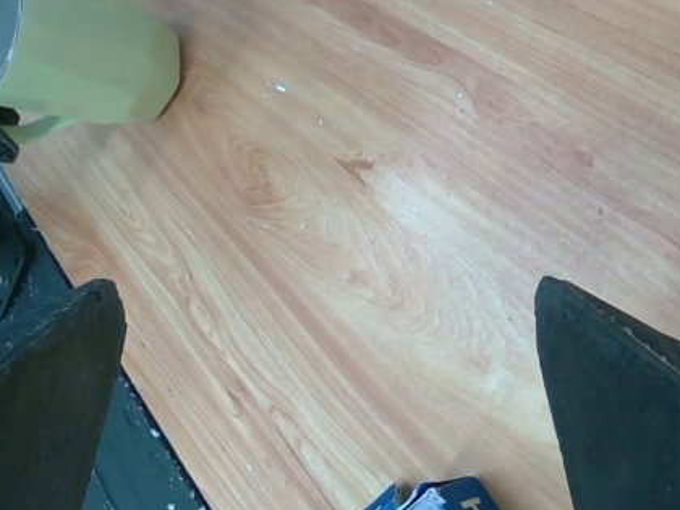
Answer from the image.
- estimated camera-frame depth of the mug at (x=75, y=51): 15 inches
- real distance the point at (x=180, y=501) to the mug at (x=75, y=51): 10 inches
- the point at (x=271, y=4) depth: 15 inches
